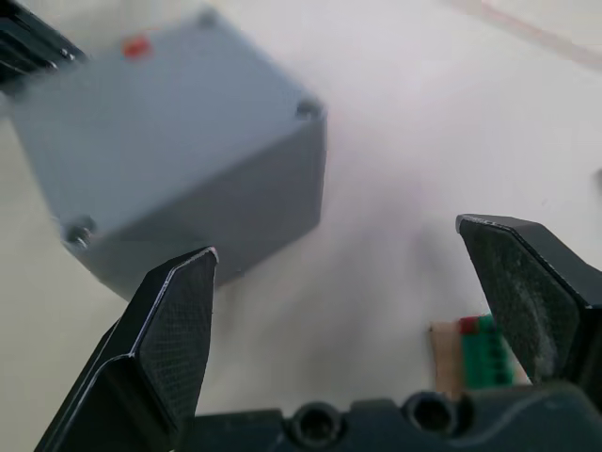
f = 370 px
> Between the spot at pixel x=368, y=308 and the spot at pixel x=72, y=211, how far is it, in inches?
~3.8 inches
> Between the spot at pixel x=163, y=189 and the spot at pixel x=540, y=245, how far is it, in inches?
~3.3 inches
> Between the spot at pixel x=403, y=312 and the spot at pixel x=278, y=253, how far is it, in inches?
~2.0 inches
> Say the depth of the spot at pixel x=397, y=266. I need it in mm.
~139 millimeters
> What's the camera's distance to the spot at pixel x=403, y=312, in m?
~0.130 meters
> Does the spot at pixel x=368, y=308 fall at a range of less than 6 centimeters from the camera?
No
